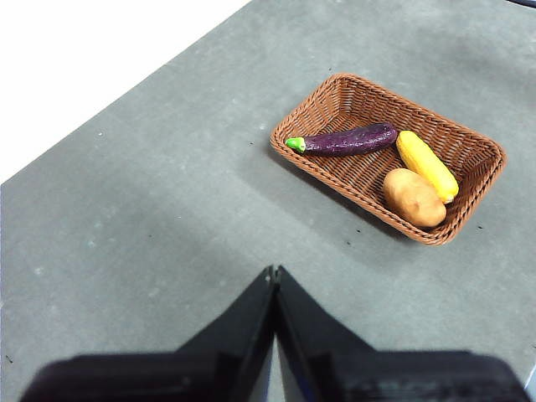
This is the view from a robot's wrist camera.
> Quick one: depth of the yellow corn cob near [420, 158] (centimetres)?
54.9
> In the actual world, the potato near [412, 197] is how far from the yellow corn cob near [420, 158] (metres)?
0.082
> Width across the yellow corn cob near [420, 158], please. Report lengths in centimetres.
3.8
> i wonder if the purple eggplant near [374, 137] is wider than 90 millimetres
no
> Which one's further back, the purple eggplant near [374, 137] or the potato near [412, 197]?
purple eggplant
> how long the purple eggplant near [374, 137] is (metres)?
0.158
